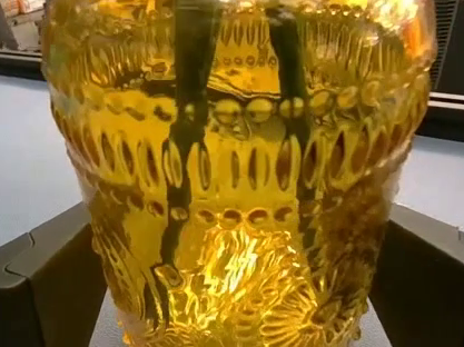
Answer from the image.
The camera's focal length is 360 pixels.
How far apart are the jaw tips and the yellow vase at (x=240, y=56)?
A) 29 millimetres
B) 63 millimetres
C) 139 millimetres
B)
